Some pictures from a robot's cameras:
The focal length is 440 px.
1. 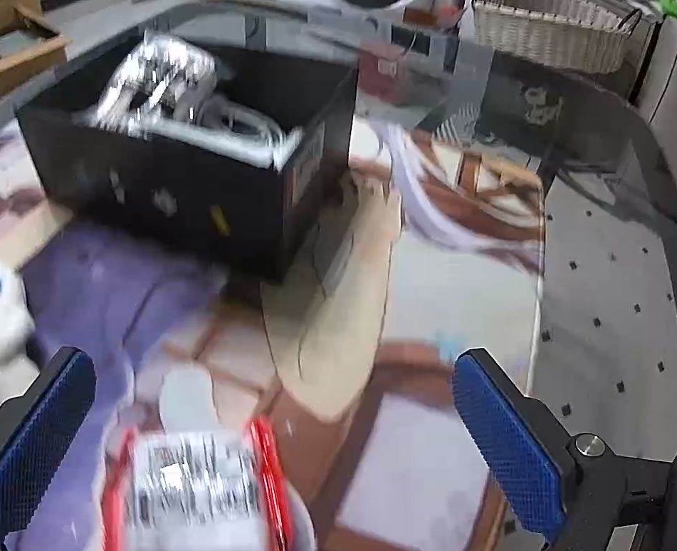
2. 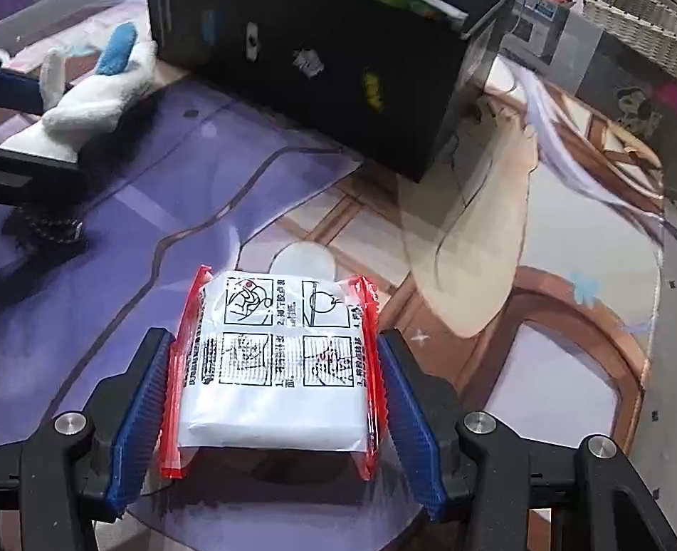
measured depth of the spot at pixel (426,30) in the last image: 13.8 cm
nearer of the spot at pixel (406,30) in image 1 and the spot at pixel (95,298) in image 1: The spot at pixel (95,298) in image 1
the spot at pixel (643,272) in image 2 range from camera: 18.9 cm
